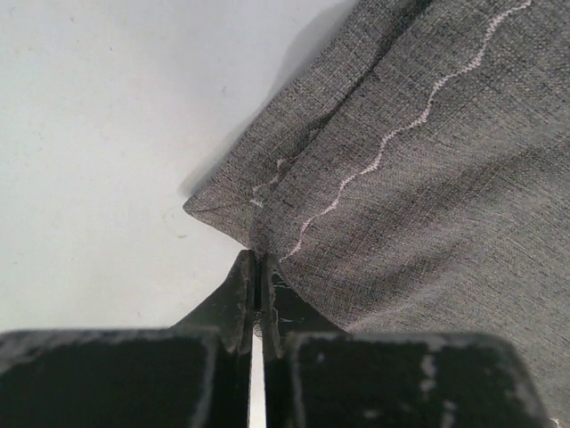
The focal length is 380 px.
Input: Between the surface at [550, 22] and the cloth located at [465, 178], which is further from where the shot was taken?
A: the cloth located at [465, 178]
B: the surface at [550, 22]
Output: A: the cloth located at [465, 178]
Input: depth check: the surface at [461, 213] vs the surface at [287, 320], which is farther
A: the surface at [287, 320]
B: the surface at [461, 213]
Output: B: the surface at [461, 213]
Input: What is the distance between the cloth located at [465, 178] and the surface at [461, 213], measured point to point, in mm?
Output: 15 mm
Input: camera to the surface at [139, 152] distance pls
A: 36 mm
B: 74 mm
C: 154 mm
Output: C: 154 mm
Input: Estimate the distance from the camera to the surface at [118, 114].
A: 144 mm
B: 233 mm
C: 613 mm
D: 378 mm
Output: A: 144 mm
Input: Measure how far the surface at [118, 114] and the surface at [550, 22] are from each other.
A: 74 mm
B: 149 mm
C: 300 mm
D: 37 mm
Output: B: 149 mm
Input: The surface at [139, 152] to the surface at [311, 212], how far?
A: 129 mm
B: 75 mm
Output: B: 75 mm
